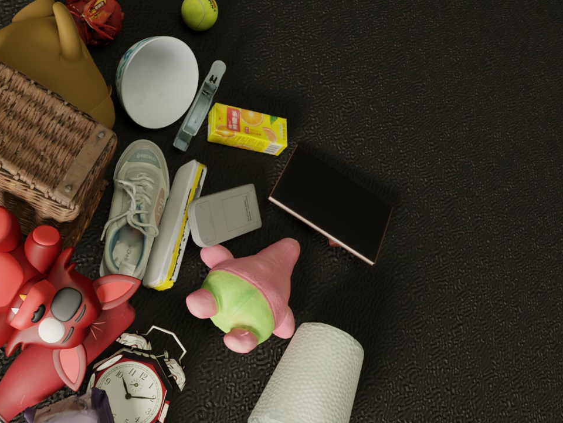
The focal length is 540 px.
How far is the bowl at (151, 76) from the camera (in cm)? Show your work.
Opposite edges: (157, 36), (157, 129)
Real span across the view ≈ 14.8 cm
Apparent span = 129 − 36 = 93 px
Depth = focal length × real span / apparent span = 540 × 14.8 / 93 = 85.9 cm
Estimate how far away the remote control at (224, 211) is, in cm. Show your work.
Opposite edges: (189, 226), (259, 208)
Real span across the view ≈ 11.2 cm
Apparent span = √((259 − 189)² + (226 − 208)²) = 72 px
Depth = focal length × real span / apparent span = 540 × 11.2 / 72 = 84.0 cm
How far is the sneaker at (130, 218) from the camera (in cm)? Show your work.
Opposite edges: (150, 140), (122, 275)
Real span across the view ≈ 20.0 cm
Apparent span = √((150 − 122)² + (275 − 140)²) = 138 px
Depth = focal length × real span / apparent span = 540 × 20.0 / 138 = 78.3 cm
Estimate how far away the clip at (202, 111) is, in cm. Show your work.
Opposite edges: (223, 61), (179, 150)
Real span across the view ≈ 16.7 cm
Apparent span = √((223 − 179)² + (150 − 61)²) = 99 px
Depth = focal length × real span / apparent span = 540 × 16.7 / 99 = 91.1 cm
